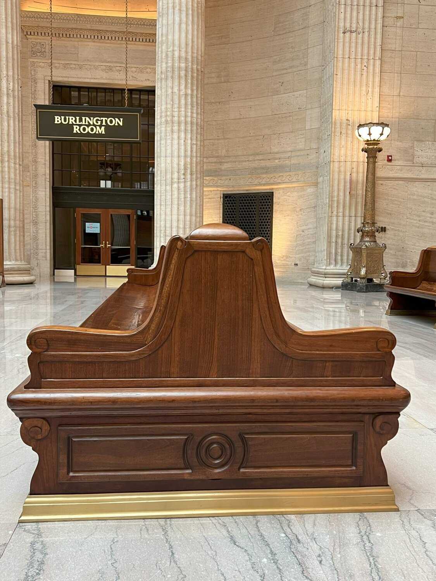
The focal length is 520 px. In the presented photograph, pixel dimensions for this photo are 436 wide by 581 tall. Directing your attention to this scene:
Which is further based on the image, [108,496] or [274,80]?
[274,80]

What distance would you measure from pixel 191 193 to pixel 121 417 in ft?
30.0

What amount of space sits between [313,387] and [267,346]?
10.1 inches

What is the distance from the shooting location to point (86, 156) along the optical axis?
17797 millimetres

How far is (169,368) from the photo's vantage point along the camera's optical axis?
2.05 m

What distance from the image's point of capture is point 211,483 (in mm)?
2094

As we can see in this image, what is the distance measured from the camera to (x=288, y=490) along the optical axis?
2.10m

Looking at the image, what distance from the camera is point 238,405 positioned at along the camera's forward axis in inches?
79.0

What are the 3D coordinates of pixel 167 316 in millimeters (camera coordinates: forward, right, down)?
(2025, -199, 101)

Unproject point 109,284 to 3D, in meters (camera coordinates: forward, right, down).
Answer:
(14.19, -2.98, -0.15)

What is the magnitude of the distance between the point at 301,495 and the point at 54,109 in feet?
31.6

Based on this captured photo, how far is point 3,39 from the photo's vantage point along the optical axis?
11.8 meters

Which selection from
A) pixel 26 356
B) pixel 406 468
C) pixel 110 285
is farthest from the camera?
pixel 110 285

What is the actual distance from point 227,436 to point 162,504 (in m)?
0.37

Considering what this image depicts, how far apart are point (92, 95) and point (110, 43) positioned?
69.9 inches

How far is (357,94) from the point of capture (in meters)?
13.0

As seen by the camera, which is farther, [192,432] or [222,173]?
[222,173]

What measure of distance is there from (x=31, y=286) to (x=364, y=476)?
1187 cm

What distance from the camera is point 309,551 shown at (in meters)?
1.81

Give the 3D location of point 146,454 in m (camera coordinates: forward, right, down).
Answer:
(2.05, -0.28, 0.65)

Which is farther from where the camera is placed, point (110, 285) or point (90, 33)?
point (90, 33)

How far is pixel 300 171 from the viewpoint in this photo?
582 inches

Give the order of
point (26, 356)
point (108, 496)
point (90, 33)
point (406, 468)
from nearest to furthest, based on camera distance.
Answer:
point (108, 496)
point (406, 468)
point (26, 356)
point (90, 33)
